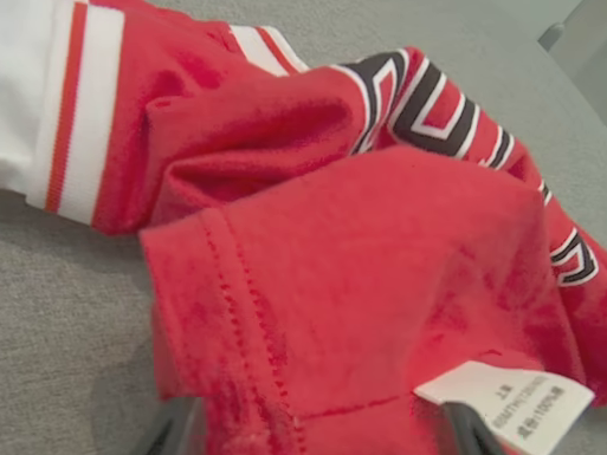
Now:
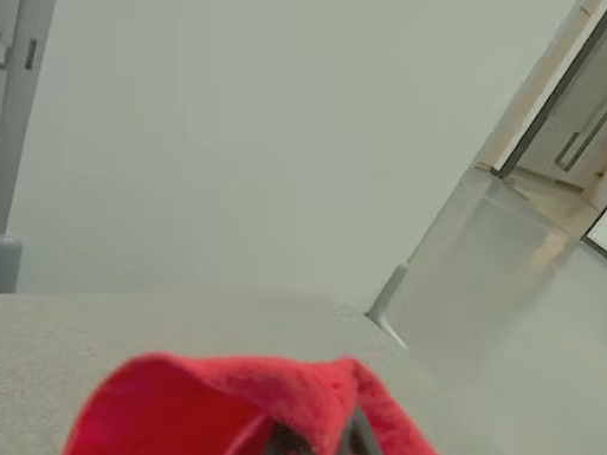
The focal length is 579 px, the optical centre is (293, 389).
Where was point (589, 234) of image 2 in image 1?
out of view
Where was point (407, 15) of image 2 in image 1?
out of view
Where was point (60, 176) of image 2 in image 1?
out of view
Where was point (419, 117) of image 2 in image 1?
out of view
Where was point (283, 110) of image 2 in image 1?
out of view
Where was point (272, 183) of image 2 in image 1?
out of view
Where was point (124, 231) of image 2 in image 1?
out of view
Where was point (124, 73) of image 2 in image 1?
out of view
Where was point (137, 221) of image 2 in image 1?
out of view
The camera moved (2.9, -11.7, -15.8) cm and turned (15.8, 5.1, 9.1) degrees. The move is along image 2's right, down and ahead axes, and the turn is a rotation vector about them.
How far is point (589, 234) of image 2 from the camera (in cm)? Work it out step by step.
Same point in image 1: out of view, so can't triangulate
Depth by eye ≈ 371.5 cm
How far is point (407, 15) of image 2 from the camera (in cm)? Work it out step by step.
Same point in image 1: out of view, so can't triangulate
Depth by eye ≈ 85.6 cm
